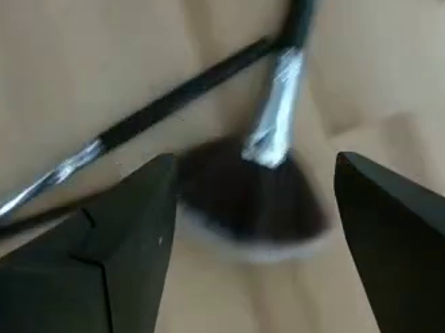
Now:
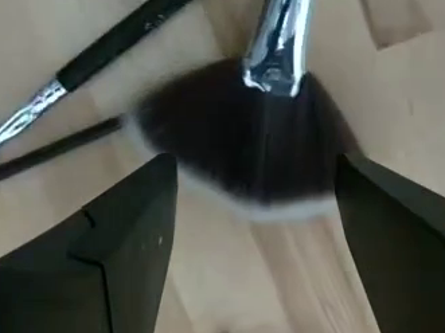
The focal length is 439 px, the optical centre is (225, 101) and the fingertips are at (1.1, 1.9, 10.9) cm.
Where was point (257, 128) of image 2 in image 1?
[255, 189]
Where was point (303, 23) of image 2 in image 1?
[287, 115]
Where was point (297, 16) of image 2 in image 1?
[284, 109]
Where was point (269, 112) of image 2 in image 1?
[263, 177]
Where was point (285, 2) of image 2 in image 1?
[278, 98]
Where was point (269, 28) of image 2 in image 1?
[266, 115]
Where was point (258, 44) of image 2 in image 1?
[254, 129]
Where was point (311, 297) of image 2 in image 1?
out of view
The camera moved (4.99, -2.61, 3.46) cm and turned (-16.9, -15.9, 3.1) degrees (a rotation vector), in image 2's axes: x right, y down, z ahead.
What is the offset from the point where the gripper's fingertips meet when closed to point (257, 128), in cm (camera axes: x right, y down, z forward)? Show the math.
In image 1: (255, 189)
Lens distortion: small
Without the rotation = (255, 189) rotated by (16.9, 15.9, -3.1) degrees = (384, 53)
Shift in x = 384 - 257 = 127 px
Pixels from centre = 384 - 225 = 159 px
Depth = (focal length * move right - pixels from centre * move ahead) / shift = (439 * 4.99 - 159 * 3.46) / 127 = (2190.61 - 550.14) / 127 = 1640.47 / 127 = 12.9 cm
Right of the camera = (x - centre x) * depth / focal length = (257 - 225) * 12.9 / 439 = 0.9 cm
Down from the camera = (y - centre y) * depth / focal length = (128 - 101) * 12.9 / 439 = 0.8 cm
Offset = (right, down, depth) - fingertips = (0.9, 0.8, 12.9) - (1.1, 1.9, 10.9) = (-0.2, -1.1, 2.0) cm
Would closing now pinch that exact spot? no
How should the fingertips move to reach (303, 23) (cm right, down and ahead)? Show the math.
In image 1: (287, 115)
Lens distortion: small
Without the rotation = (287, 115) rotated by (16.9, 15.9, -3.1) degrees = (423, -30)
Shift in x = 423 - 303 = 120 px
Pixels from centre = 423 - 225 = 198 px
Depth = (focal length * move right - pixels from centre * move ahead) / shift = (439 * 4.99 - 198 * 3.46) / 120 = (2190.61 - 685.08) / 120 = 1505.53 / 120 = 12.5 cm
Right of the camera = (x - centre x) * depth / focal length = (303 - 225) * 12.5 / 439 = 2.2 cm
Down from the camera = (y - centre y) * depth / focal length = (23 - 101) * 12.5 / 439 = -2.2 cm
Offset = (right, down, depth) - fingertips = (2.2, -2.2, 12.5) - (1.1, 1.9, 10.9) = (1.1, -4.1, 1.6) cm
Would closing now pinch that exact spot? no
